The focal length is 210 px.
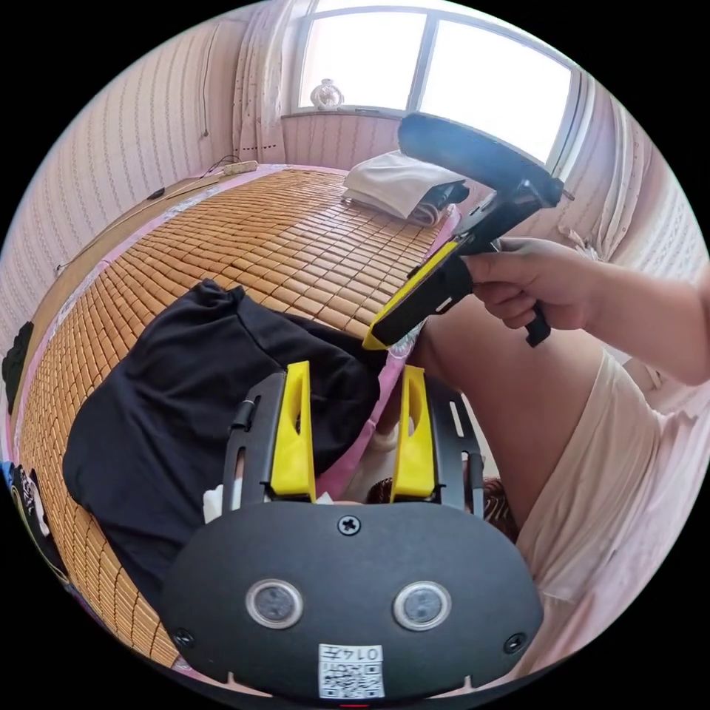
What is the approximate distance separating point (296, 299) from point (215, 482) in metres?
0.27

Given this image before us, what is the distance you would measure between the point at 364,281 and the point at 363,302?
5.3 cm

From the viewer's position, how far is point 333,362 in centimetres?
23.1

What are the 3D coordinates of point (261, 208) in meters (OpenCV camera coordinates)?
(-0.303, -0.485, 0.503)

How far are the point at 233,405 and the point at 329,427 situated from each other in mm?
110

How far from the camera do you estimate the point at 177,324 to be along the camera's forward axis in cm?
21.7

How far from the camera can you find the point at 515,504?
0.621ft

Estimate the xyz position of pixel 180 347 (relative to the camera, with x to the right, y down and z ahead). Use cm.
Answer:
(-22.7, -1.9, 20.7)

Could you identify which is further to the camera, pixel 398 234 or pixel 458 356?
pixel 398 234

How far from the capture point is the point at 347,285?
0.34 metres

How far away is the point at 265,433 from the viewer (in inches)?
2.90

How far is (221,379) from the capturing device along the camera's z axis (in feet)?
0.68

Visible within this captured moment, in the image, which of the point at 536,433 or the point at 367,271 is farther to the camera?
the point at 367,271

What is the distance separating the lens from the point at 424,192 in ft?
1.37

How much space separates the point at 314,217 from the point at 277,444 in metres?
0.59

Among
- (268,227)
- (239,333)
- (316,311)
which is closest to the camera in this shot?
(239,333)

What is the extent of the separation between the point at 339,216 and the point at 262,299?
367 mm

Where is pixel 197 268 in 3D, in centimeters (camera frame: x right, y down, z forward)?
(-34.1, -19.8, 33.4)

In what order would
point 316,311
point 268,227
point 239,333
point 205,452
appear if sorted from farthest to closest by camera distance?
1. point 268,227
2. point 316,311
3. point 239,333
4. point 205,452

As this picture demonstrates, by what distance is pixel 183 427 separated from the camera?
0.18 metres

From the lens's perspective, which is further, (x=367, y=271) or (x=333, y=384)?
(x=367, y=271)

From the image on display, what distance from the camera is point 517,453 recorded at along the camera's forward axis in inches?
7.99

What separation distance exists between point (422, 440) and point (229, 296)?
11.55 inches
